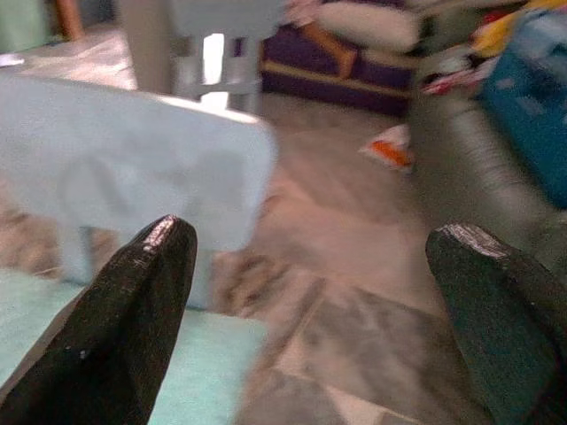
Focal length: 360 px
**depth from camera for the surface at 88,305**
62 millimetres.

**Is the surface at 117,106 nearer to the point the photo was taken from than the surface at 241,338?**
Yes.

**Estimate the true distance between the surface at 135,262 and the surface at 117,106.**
366 millimetres.

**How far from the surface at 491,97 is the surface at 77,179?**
973 millimetres.

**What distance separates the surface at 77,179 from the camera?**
429 millimetres.

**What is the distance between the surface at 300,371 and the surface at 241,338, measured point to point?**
398 millimetres.

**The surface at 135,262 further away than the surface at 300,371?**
No.

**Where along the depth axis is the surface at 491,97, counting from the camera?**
942 millimetres.

